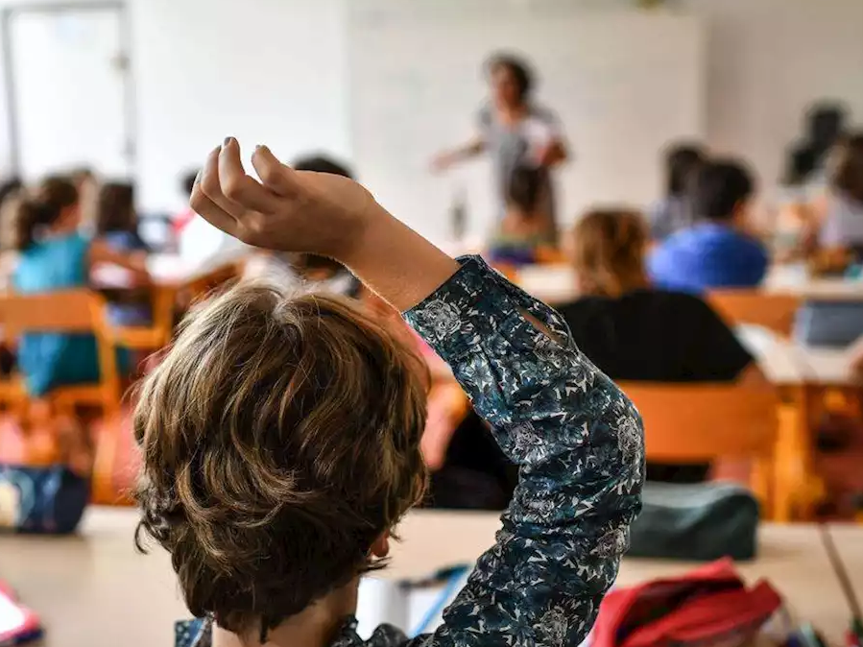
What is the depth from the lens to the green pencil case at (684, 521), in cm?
144.8
